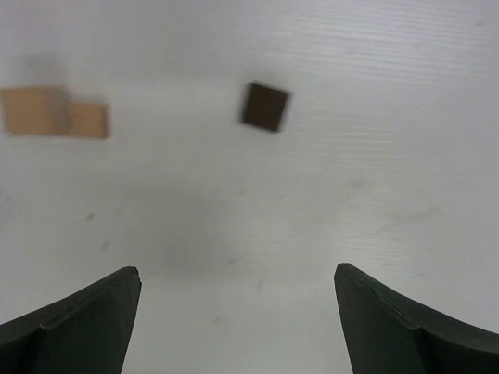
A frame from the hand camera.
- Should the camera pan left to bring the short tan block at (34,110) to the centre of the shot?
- yes
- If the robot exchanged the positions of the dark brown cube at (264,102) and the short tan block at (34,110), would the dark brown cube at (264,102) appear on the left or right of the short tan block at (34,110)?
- left
